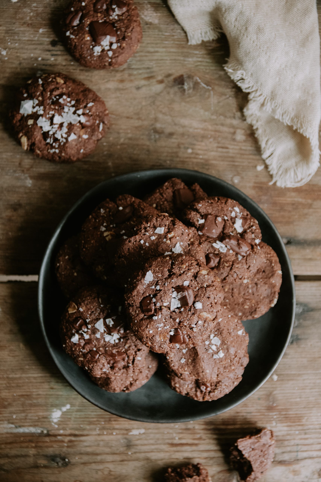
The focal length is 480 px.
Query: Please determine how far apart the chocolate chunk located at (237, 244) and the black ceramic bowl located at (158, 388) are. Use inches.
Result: Roughly 5.6 inches
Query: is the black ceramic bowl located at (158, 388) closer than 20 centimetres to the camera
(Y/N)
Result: N
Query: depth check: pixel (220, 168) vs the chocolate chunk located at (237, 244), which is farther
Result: Pixel (220, 168)
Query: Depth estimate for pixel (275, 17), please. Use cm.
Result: Roughly 40.8 centimetres
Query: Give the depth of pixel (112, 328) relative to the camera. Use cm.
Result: Roughly 34.8 centimetres
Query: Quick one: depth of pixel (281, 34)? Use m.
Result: Roughly 0.408 metres
